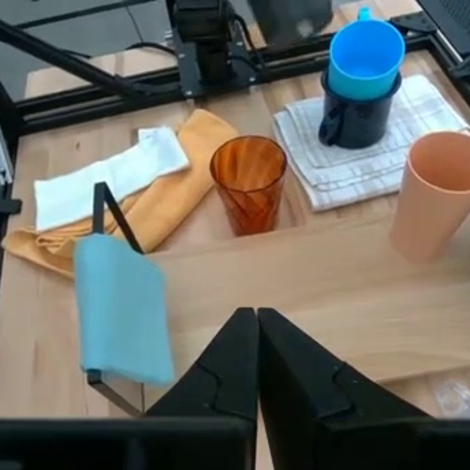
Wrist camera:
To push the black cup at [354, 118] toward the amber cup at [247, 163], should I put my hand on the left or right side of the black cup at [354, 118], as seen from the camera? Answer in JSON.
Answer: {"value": "right"}
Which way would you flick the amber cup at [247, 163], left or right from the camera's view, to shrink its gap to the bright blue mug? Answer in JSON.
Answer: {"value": "right"}
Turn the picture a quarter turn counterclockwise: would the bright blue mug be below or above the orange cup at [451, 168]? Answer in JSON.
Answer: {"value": "below"}
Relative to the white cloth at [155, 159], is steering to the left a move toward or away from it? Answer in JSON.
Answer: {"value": "toward"}
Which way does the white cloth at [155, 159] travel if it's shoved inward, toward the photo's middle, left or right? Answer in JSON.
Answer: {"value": "right"}
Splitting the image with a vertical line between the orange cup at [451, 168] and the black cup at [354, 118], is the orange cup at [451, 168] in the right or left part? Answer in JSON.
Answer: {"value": "right"}
